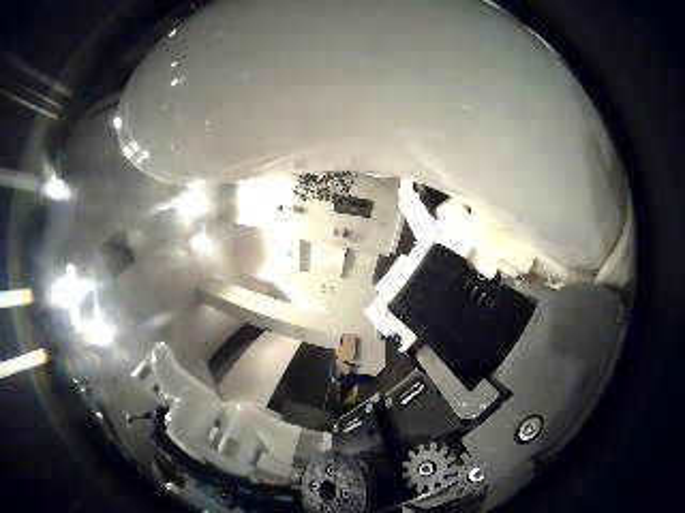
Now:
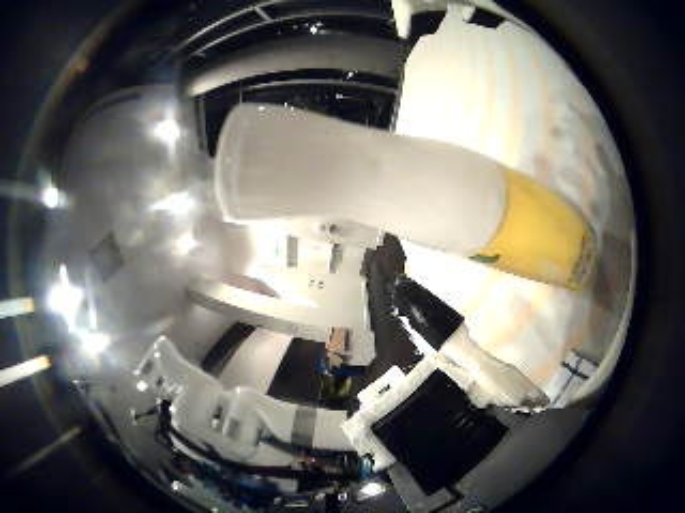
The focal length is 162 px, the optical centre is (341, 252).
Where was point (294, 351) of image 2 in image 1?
[301, 357]
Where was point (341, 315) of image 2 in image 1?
[351, 321]
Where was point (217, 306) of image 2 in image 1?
[226, 307]
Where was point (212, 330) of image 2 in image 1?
[220, 331]
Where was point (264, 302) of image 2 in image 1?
[274, 305]
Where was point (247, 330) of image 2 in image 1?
[254, 332]
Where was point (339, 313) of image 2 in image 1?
[349, 319]
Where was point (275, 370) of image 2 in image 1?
[281, 375]
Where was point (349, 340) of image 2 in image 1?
[359, 349]
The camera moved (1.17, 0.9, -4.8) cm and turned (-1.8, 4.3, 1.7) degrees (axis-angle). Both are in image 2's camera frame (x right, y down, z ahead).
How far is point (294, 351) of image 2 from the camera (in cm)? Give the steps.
In image 1: (301, 357)
Lens distortion: too large to triangulate
Depth: about 327.8 cm
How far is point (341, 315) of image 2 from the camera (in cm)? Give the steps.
In image 1: (351, 321)
Lens distortion: small
With the camera's turn undone = (351, 321) rotated by (1.8, -4.3, -1.7) degrees = (341, 315)
Disparity in x = 341 - 341 = 0 px, too small to triangulate
Depth: about 270.2 cm
